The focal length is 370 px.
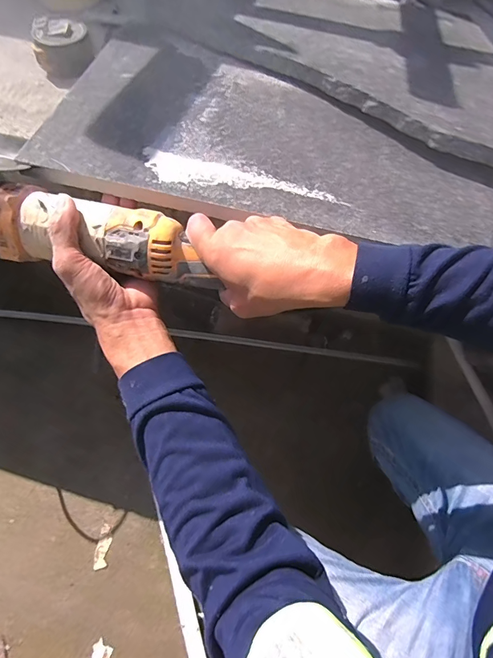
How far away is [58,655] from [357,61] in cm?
123.4

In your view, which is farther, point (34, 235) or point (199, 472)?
point (34, 235)

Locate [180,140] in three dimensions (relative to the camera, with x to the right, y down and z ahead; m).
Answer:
(-0.073, -0.209, 0.413)

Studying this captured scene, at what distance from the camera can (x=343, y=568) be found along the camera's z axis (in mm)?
457

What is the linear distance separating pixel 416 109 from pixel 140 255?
346 millimetres

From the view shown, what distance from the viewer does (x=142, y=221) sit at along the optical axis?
34.8cm

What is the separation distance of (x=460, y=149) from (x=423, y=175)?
43mm

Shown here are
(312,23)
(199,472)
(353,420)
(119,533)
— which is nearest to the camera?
(199,472)

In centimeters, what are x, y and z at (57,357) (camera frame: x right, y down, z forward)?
(-56.7, 8.6, 110.4)

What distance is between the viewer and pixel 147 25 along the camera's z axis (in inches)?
21.37

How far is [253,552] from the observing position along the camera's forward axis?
276mm

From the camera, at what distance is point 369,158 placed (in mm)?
412

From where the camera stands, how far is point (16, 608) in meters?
0.83

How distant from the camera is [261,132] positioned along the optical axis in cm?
42.7

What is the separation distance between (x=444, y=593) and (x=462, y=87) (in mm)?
606

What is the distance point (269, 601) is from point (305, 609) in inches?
0.92

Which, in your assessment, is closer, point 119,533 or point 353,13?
point 353,13

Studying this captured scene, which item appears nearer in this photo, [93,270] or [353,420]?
[93,270]

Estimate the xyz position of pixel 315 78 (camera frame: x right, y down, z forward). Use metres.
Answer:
(0.085, -0.309, 0.460)

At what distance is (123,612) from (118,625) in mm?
25

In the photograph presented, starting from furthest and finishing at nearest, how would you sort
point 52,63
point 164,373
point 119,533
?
1. point 119,533
2. point 52,63
3. point 164,373

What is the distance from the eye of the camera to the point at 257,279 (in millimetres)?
310

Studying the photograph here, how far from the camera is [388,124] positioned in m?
0.43
